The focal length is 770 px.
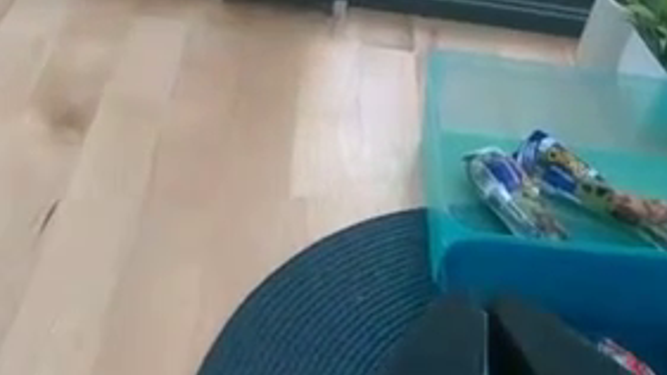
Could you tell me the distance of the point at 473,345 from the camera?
0.09m

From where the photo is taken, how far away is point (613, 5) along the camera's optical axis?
642 mm

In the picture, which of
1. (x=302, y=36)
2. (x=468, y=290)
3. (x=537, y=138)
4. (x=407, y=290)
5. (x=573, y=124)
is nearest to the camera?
(x=468, y=290)

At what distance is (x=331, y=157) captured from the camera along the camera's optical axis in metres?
0.57

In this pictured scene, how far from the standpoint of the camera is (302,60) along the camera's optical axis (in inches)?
25.93

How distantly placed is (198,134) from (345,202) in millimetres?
123

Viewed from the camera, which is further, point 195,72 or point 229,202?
point 195,72

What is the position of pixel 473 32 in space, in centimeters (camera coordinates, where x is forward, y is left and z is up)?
(72.7, -13.6, 14.9)

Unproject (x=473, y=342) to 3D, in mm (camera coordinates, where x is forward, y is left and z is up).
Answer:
(86, -16, -18)

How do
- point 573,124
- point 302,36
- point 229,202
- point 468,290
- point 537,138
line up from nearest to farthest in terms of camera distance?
point 468,290 < point 229,202 < point 537,138 < point 573,124 < point 302,36

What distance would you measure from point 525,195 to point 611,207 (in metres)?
0.07

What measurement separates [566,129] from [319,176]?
212 millimetres

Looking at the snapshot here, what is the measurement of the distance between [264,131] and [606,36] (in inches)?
12.27

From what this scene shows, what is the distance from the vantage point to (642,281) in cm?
44.8

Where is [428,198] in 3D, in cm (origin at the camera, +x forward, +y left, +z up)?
(54.5, -6.9, -0.8)

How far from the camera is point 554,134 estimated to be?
2.023 ft

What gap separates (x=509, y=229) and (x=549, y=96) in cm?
13.4

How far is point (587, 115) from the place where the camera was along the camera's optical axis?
60.9 cm

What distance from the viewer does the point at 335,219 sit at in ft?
1.74

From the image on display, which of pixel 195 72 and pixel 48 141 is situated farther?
pixel 195 72

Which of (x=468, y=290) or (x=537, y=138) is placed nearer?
(x=468, y=290)

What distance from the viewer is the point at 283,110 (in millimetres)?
608

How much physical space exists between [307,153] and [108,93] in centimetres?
15.8
